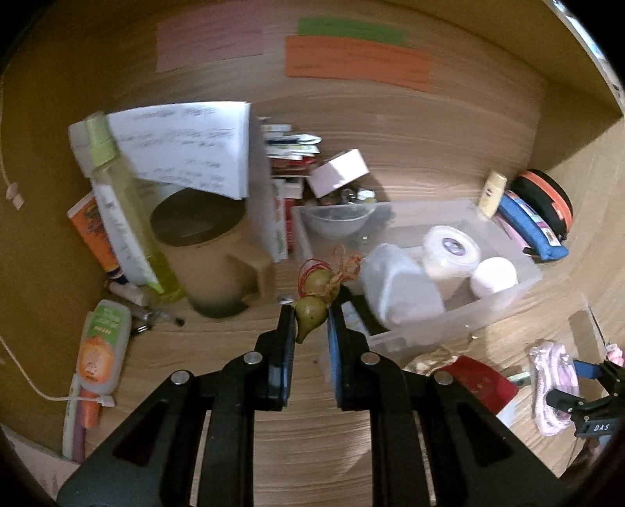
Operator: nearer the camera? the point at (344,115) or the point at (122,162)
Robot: The point at (122,162) is closer to the camera.
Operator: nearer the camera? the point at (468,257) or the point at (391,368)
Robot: The point at (391,368) is closer to the camera.
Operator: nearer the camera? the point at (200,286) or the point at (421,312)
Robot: The point at (421,312) is closer to the camera.
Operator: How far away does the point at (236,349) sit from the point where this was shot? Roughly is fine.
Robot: Somewhere near 21 centimeters.
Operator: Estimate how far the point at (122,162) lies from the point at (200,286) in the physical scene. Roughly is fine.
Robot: Somewhere around 13 centimeters.
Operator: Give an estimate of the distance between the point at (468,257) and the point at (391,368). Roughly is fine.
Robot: It's about 20 centimeters.
